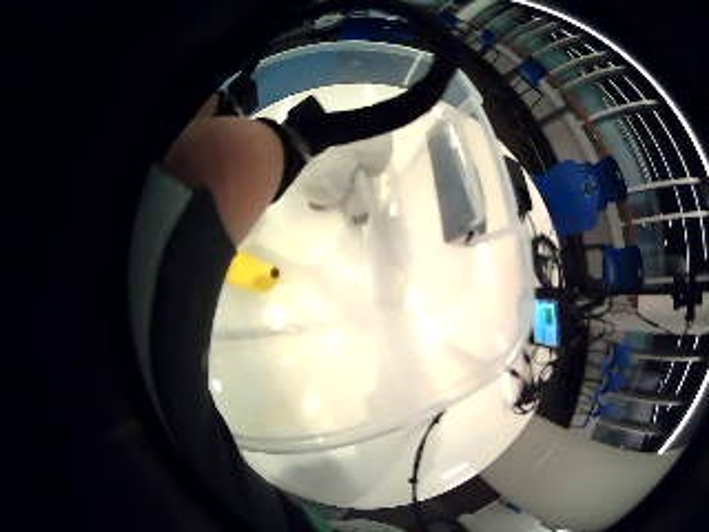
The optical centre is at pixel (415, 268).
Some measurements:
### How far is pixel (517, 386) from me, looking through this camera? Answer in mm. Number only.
344

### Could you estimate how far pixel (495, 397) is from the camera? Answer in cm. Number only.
31.4

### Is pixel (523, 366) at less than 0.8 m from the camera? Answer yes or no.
Yes.

